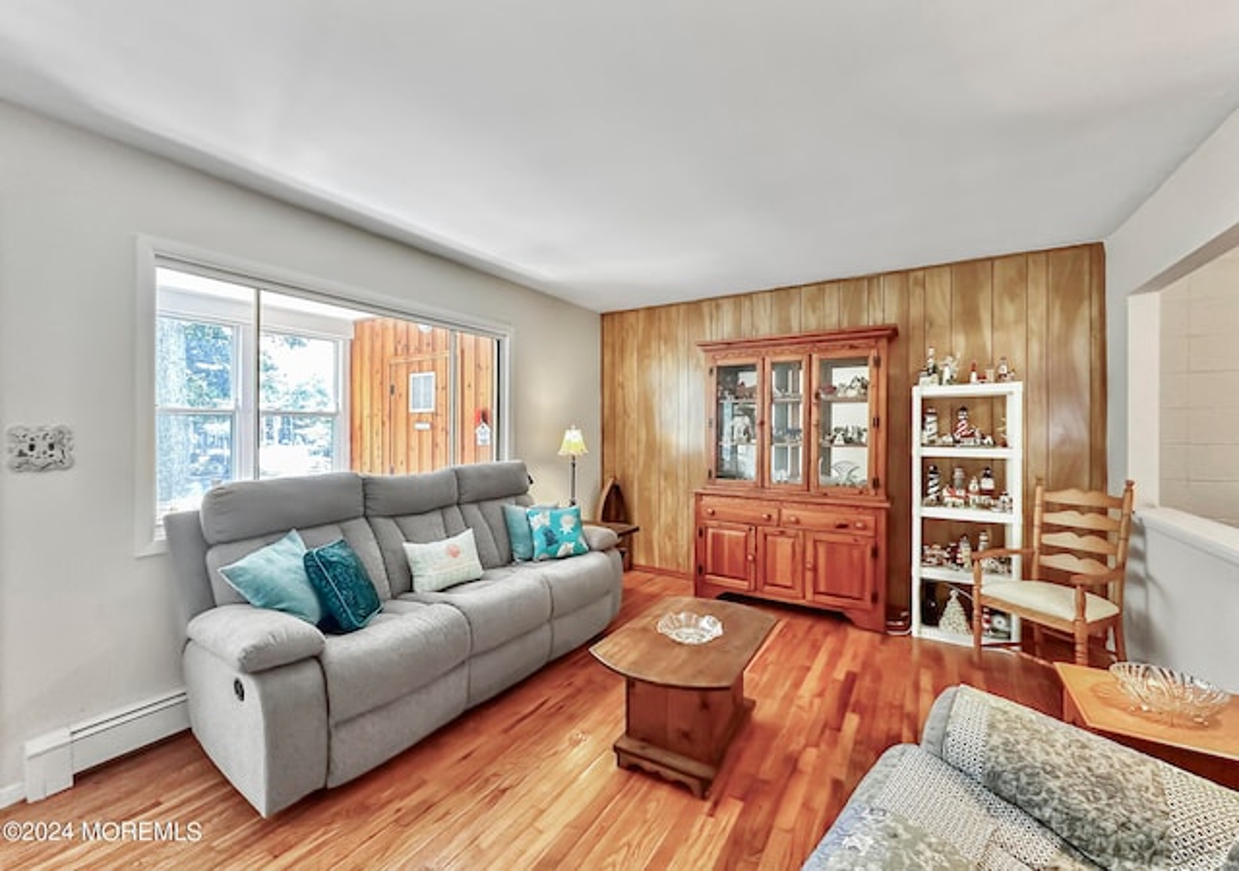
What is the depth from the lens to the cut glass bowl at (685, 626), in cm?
234.6
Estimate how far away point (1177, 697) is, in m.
1.51
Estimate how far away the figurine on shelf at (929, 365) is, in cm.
356.0
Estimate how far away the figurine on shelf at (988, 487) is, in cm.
340.8
